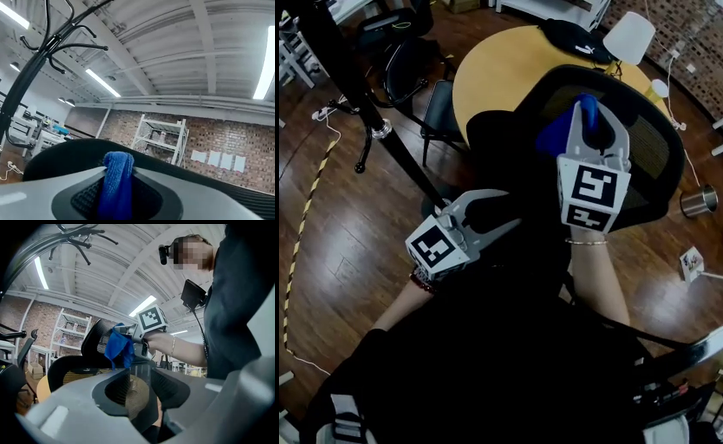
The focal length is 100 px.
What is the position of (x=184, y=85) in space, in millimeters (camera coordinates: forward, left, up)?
(2516, -1194, 632)

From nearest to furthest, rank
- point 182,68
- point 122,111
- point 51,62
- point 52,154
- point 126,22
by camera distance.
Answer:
point 52,154 < point 51,62 < point 126,22 < point 182,68 < point 122,111

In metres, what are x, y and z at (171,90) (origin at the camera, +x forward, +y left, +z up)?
(2.945, -0.992, 0.548)

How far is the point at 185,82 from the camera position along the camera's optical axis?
2.433 metres

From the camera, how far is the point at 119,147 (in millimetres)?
132

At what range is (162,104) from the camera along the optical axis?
3171 millimetres

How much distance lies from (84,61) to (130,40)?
1893 millimetres

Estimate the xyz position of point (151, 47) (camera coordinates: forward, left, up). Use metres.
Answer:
(1.901, -0.304, 1.236)

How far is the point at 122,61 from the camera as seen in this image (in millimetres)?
2080

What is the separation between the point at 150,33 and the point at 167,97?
153.9 centimetres

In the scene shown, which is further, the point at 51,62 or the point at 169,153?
the point at 169,153

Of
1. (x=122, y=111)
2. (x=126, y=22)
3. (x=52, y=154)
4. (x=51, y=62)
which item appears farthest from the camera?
(x=122, y=111)

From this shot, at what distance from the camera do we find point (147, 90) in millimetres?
2878

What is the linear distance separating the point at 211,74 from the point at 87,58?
3.138 m

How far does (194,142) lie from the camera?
221.2 cm

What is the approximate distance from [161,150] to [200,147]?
937mm

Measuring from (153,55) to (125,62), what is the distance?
623 mm

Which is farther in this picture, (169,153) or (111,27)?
(169,153)

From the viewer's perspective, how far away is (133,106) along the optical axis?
384.5cm

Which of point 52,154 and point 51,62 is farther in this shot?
point 51,62

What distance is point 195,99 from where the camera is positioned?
7.555 feet

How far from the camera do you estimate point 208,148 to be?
1.990 meters

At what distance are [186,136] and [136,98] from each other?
188.0 cm
